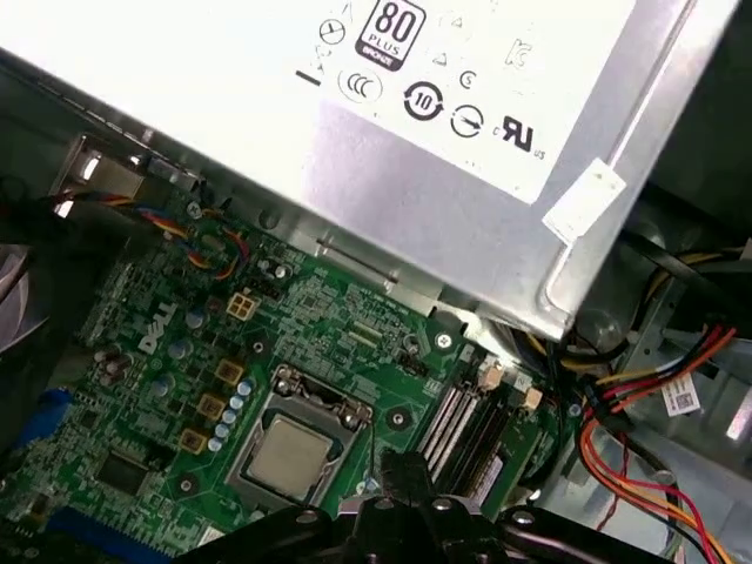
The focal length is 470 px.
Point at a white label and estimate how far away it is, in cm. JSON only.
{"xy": [484, 82], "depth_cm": 8.0}
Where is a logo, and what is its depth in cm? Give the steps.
Position in the image: (155, 329)
Edges: (144, 352), (167, 306)
Size in pixels = √((167 - 144)² + (352 - 306)²) = 51 px
Actual size ≈ 2.5 cm
Distance = focal length × actual size / size in pixels = 470 × 2.5 / 51 = 23.0 cm
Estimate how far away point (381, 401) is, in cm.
22.6
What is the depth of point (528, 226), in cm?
8.2
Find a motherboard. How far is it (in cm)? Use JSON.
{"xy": [241, 393], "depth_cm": 21.4}
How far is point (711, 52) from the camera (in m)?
0.082
